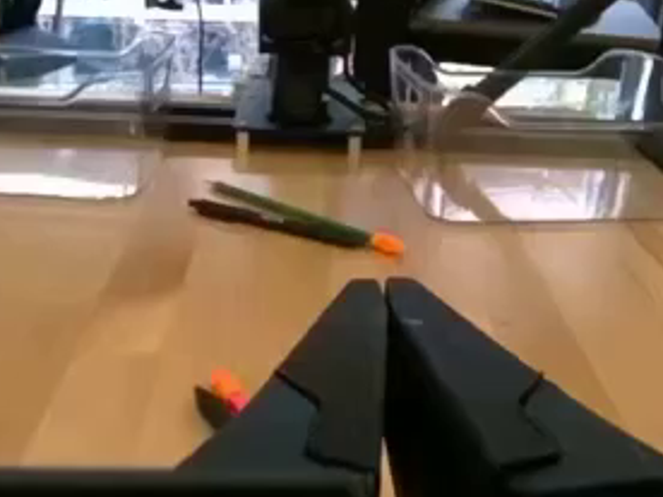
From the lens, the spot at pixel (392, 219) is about 604mm away.
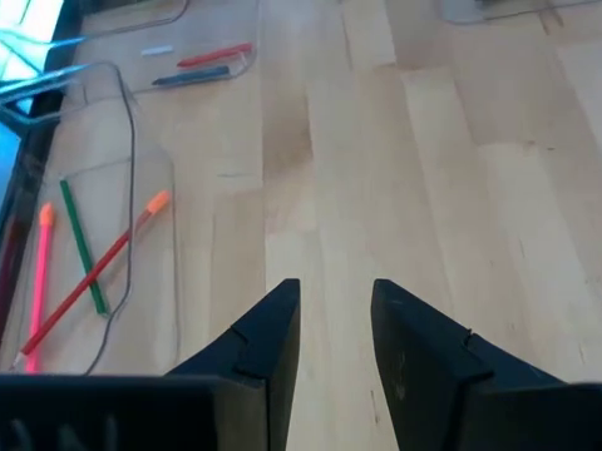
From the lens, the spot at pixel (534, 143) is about 340mm away.
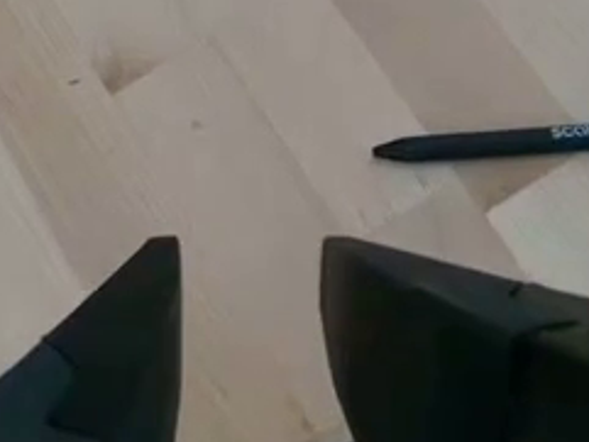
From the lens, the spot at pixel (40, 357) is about 71mm away.
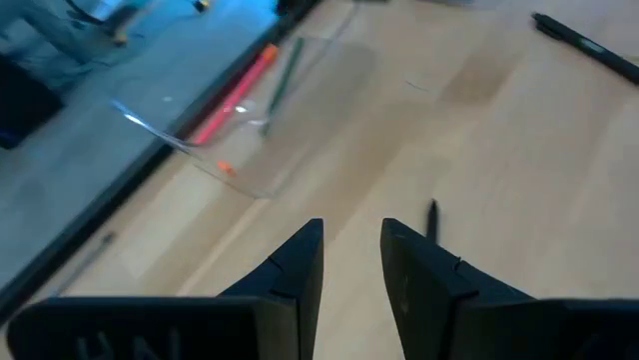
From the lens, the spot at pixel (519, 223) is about 248mm away.
